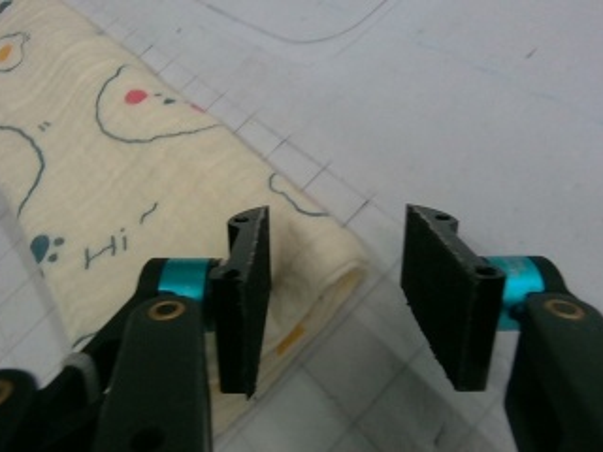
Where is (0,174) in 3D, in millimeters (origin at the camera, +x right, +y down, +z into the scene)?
(-115, -20, 154)

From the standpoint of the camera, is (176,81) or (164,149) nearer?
(164,149)

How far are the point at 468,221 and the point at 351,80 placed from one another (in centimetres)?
6.7

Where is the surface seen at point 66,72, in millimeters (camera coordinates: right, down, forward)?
(-100, -65, 171)

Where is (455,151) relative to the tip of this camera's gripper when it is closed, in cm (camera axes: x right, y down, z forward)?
(3.9, -2.9, 1.1)

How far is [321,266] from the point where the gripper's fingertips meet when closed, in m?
0.02

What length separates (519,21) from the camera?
13.7 cm

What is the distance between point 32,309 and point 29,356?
17 millimetres

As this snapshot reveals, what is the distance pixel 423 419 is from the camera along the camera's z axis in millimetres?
96

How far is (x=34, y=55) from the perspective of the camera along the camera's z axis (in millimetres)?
185

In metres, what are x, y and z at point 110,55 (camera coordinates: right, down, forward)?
(-0.080, -0.072, 0.170)

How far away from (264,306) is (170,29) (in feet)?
0.53

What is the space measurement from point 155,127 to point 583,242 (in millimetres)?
128

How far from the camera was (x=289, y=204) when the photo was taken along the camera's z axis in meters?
0.10

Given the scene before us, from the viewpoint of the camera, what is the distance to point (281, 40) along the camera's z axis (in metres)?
0.17

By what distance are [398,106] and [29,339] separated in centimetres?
14.8

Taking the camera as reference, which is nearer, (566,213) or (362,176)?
(566,213)

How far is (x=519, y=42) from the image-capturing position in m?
0.13

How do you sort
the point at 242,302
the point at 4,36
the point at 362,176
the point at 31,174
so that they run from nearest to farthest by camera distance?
the point at 242,302 → the point at 362,176 → the point at 31,174 → the point at 4,36

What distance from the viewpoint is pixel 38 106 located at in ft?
0.56

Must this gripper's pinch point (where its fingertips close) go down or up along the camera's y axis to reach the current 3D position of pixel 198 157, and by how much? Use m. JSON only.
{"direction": "up", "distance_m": 0.027}

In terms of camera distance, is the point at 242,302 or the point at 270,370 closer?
the point at 242,302

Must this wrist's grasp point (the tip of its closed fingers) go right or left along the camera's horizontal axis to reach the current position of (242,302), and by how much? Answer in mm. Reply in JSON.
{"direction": "left", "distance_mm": 17}

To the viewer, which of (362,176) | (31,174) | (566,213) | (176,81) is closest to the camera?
(566,213)

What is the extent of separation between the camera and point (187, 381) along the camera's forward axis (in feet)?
0.17

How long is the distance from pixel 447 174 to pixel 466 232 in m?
0.02

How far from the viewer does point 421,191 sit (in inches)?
4.78
